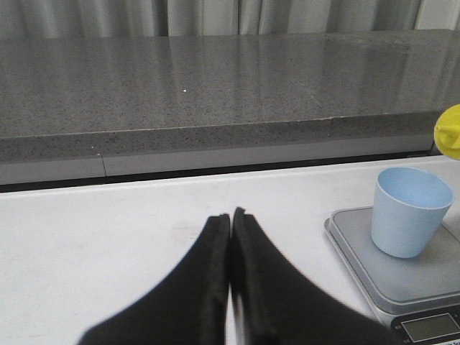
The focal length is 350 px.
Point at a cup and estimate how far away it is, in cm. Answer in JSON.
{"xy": [403, 219], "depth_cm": 37.0}
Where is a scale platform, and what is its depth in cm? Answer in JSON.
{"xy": [403, 290], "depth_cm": 36.7}
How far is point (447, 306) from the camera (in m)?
0.367
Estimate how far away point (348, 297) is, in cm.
40.1
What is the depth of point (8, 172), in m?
0.546
